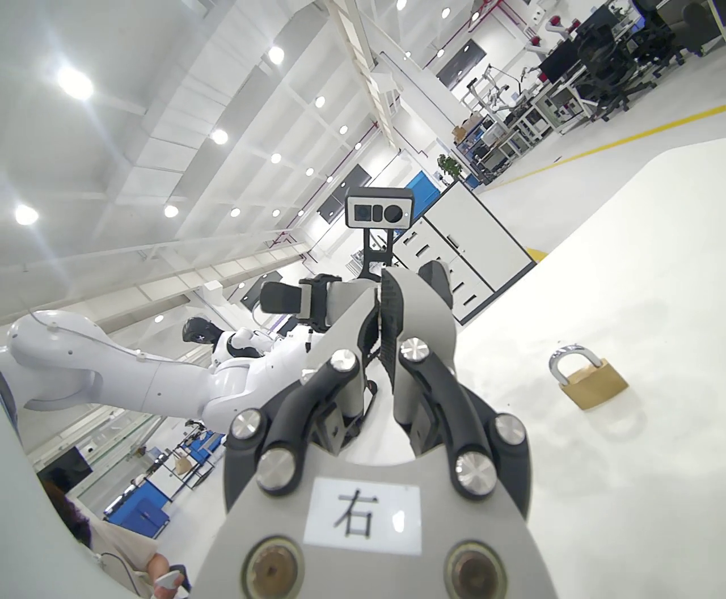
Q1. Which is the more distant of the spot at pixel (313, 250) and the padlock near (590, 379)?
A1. the spot at pixel (313, 250)

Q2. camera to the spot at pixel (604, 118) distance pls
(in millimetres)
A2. 3487 mm from the camera.

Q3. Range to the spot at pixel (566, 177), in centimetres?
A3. Approximately 303.1 cm.

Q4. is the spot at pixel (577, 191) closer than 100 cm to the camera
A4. No

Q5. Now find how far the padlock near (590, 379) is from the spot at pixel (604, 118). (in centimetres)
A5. It's about 507.5 cm.

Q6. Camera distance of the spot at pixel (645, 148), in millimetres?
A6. The camera is 1989 mm from the spot at pixel (645, 148).

